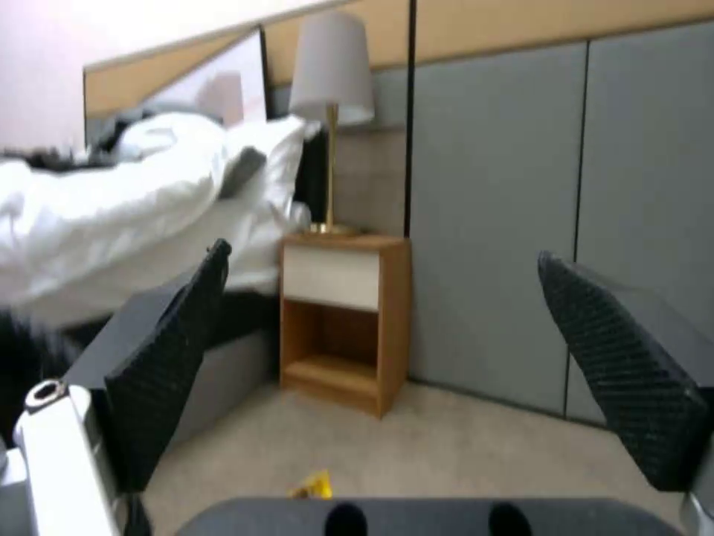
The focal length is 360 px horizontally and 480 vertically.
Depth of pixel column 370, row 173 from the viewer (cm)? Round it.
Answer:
about 138 cm
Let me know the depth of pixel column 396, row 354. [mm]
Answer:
about 1256 mm
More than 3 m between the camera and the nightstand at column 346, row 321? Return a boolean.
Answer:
false
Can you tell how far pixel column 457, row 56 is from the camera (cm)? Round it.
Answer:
about 123 cm
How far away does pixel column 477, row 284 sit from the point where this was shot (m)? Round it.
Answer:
about 1.26 m
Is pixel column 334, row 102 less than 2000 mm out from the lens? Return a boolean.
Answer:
true
